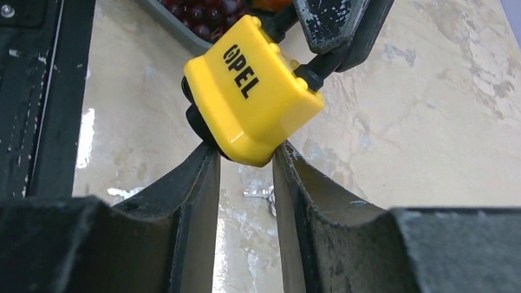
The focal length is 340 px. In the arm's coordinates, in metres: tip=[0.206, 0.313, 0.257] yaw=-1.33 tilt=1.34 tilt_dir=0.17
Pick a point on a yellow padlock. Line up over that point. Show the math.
Yellow padlock: pixel (252, 100)
Going straight down, the gripper lands at: (247, 142)
Gap right in the picture ≈ -0.008 m
Gap up in the picture ≈ 0.002 m
Picture right, in the arm's axes = (cos(yaw), sin(yaw)) = (cos(-1.33), sin(-1.33)) = (0.238, -0.971)
Picture up, in the arm's axes = (-sin(yaw), cos(yaw)) = (0.971, 0.238)
Move = gap right * picture right + gap up * picture up = -0.008 * (0.238, -0.971) + 0.002 * (0.971, 0.238) = (0.000, 0.008) m
Target = tip + move = (0.206, 0.313) + (0.000, 0.008) = (0.206, 0.321) m
Length of the move = sqrt(0.000^2 + 0.008^2) = 0.008 m
Lined up to begin with (within 0.02 m)? 0.008 < 0.02, so yes
